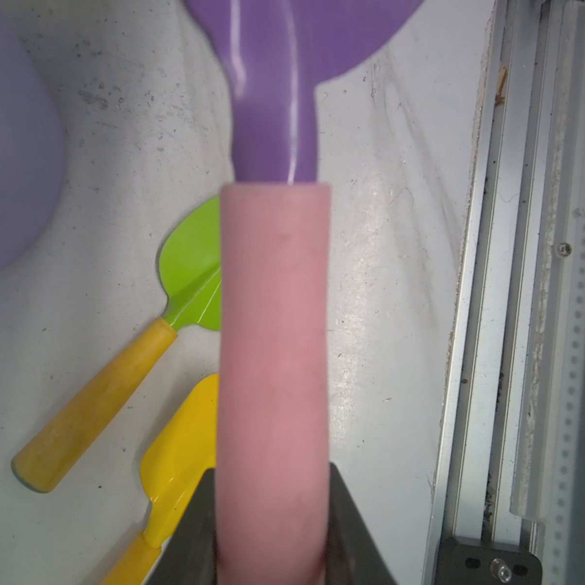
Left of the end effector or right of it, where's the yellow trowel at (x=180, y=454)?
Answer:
The yellow trowel at (x=180, y=454)? left.
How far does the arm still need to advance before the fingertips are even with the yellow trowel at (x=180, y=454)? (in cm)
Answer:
Roughly 7.5 cm.
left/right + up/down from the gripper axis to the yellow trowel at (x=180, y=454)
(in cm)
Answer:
It's 4.2 cm to the left and 8.5 cm down.
